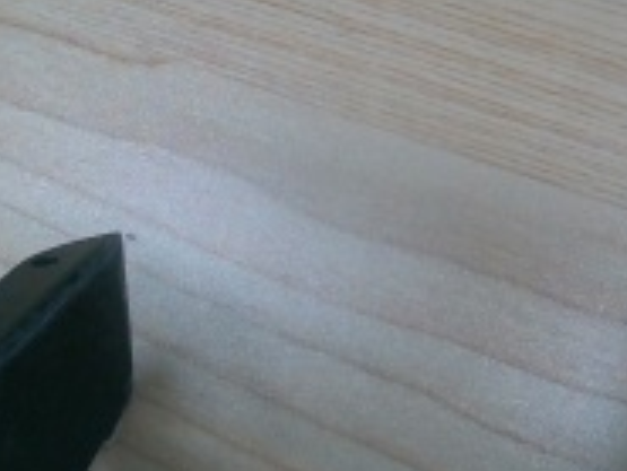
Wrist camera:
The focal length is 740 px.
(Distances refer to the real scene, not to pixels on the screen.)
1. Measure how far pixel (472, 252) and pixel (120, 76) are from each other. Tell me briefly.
Straight line: 6.8 cm.
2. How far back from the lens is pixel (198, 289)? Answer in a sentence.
It's about 11.0 cm away.
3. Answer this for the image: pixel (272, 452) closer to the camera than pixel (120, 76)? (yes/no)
yes
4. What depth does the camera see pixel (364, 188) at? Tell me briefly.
Roughly 11.7 cm.
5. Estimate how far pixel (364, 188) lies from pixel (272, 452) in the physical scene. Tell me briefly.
Around 4.3 cm.
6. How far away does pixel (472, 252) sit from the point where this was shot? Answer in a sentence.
Its depth is about 11.0 cm.
